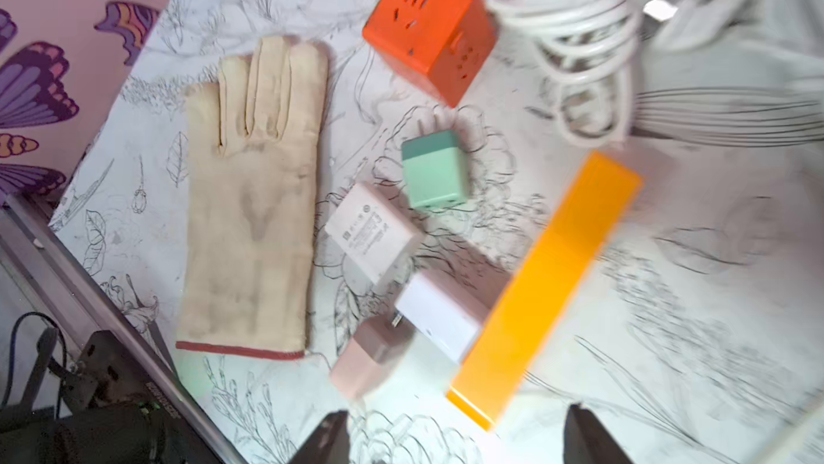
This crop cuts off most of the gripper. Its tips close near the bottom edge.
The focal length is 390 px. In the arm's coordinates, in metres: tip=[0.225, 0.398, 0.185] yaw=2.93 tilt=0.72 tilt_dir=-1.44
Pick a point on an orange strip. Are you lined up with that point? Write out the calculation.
Orange strip: pixel (528, 311)
Spot straight below the gripper: (525, 360)
Gap right in the picture ~ 0.002 m
Gap up in the picture ~ 0.024 m
Picture right, in the arm's axes = (cos(yaw), sin(yaw)) = (cos(2.93), sin(2.93)) = (-0.978, 0.210)
Picture up, in the arm's axes = (-sin(yaw), cos(yaw)) = (-0.210, -0.978)
Move = gap right * picture right + gap up * picture up = 0.002 * (-0.978, 0.210) + 0.024 * (-0.210, -0.978) = (-0.007, -0.023) m
Goal = tip + move = (0.225, 0.398) + (-0.007, -0.023) = (0.218, 0.375) m
Distance to move = sqrt((-0.007)**2 + (-0.023)**2) = 0.024 m
Lined up (within 0.02 m)? 0.024 >= 0.02, so no
